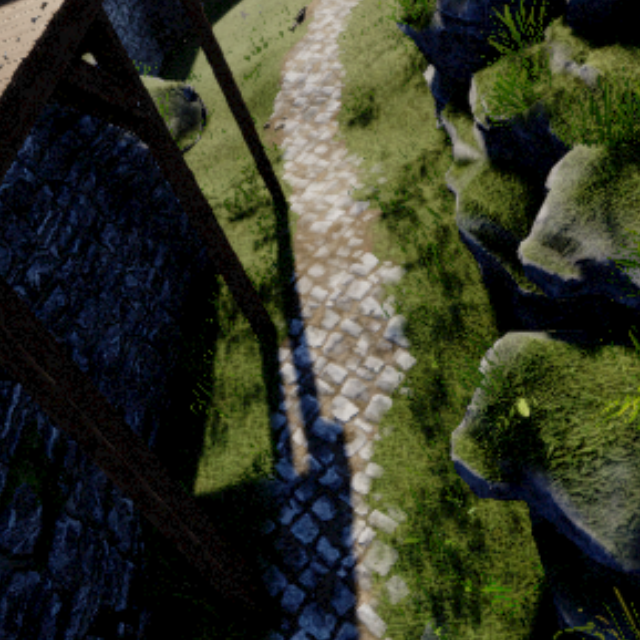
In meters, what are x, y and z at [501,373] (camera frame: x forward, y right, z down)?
(6.91, 1.71, 0.48)

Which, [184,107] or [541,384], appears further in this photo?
[184,107]

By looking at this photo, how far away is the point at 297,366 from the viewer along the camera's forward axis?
10.2 metres

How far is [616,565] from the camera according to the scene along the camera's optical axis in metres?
5.84

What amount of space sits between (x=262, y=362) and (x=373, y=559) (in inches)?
137

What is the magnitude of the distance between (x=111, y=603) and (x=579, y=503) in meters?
5.13

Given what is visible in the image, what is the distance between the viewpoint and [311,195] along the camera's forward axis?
1297 cm

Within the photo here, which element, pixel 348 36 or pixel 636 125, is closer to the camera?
pixel 636 125

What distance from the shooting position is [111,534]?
328 inches

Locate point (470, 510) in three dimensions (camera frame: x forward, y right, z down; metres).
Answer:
(7.86, 1.59, 2.01)

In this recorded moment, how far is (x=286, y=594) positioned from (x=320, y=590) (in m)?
0.39

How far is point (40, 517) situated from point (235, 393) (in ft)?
11.0

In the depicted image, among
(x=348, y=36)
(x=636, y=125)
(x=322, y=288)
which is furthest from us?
(x=348, y=36)

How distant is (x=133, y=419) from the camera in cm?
959

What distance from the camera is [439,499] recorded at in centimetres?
828

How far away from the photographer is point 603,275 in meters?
6.49

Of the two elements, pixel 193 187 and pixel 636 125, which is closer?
pixel 636 125

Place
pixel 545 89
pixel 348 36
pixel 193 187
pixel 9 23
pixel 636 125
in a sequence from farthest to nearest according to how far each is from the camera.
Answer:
1. pixel 348 36
2. pixel 193 187
3. pixel 545 89
4. pixel 636 125
5. pixel 9 23

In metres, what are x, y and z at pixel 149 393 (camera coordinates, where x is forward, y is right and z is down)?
(10.17, -2.48, 1.03)

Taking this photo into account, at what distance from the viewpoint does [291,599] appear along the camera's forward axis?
8057 millimetres

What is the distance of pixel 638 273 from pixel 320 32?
12981 millimetres

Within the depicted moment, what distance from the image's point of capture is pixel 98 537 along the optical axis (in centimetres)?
814

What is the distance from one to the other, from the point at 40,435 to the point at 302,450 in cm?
326
